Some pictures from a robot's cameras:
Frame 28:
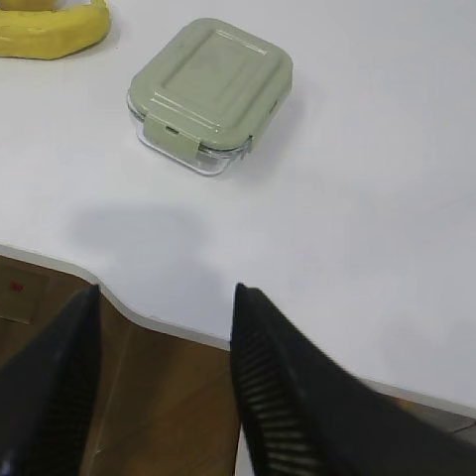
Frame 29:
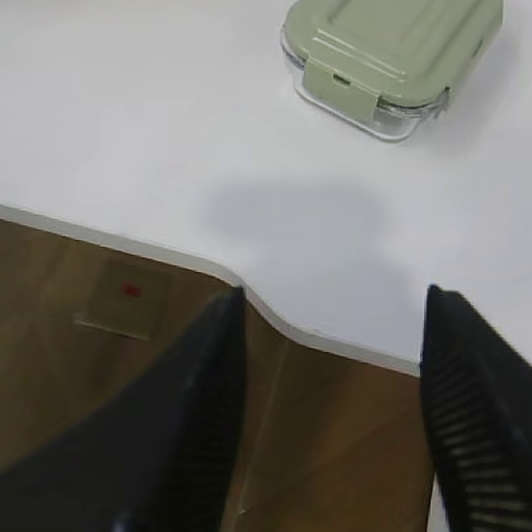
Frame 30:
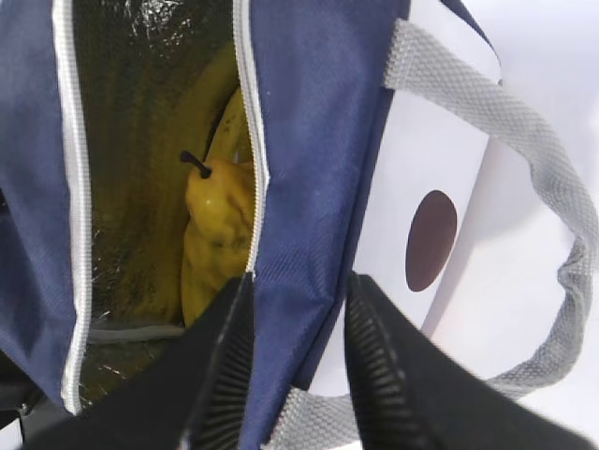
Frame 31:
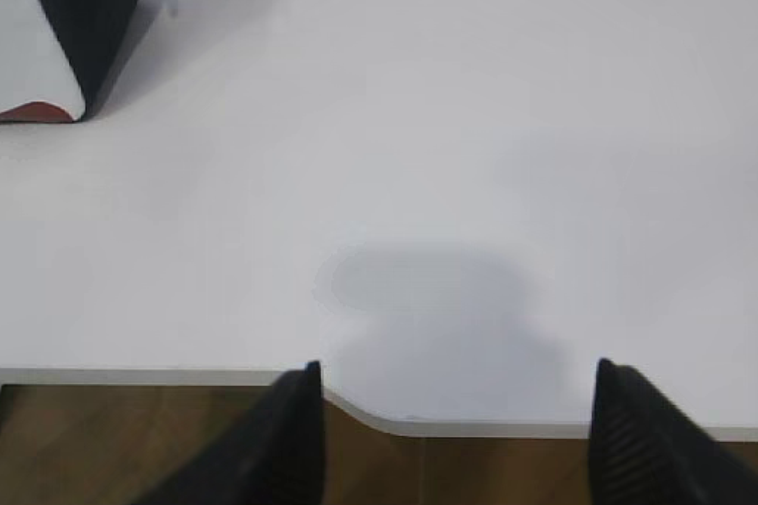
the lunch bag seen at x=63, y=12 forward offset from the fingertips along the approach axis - 32 cm.
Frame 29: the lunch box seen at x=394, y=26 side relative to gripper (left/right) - Right.
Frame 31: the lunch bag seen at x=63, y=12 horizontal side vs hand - Left.
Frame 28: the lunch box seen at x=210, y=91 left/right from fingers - 4 cm right.
